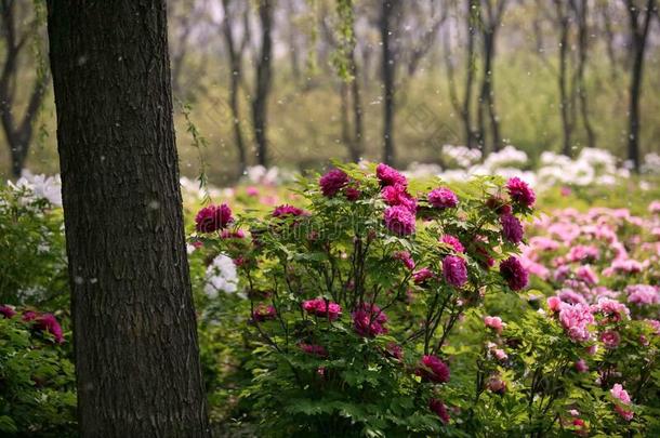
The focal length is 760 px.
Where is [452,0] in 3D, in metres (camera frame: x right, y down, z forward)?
(0.73, -1.30, 4.50)

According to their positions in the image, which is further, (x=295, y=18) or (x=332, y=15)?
(x=295, y=18)

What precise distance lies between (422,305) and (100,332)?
1487 millimetres

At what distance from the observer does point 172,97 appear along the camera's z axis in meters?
3.25

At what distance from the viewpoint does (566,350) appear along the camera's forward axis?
3.33 m

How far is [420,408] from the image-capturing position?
10.5 ft

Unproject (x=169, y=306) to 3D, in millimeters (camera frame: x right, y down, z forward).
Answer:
(-642, 350, 3027)

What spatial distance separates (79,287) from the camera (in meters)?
3.03

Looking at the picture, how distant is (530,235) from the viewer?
330 inches

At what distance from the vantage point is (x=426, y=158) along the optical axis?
32.7 metres

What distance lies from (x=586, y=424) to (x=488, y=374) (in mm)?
518

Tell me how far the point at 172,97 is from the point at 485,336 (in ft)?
6.17

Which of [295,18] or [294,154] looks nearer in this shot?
[295,18]

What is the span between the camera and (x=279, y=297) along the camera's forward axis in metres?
3.44

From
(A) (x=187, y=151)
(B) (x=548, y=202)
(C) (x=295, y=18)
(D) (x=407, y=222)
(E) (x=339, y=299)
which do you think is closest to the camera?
(D) (x=407, y=222)

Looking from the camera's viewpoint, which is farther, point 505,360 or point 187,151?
point 187,151

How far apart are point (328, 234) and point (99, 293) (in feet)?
3.14

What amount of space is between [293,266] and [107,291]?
0.97 meters

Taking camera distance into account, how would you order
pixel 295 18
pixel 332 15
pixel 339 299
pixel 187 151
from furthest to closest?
1. pixel 187 151
2. pixel 295 18
3. pixel 332 15
4. pixel 339 299

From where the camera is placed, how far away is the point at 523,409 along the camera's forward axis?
3484 millimetres

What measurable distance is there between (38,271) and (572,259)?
156 inches

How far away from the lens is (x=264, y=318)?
142 inches

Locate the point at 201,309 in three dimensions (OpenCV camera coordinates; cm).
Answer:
(-80, 57, 471)
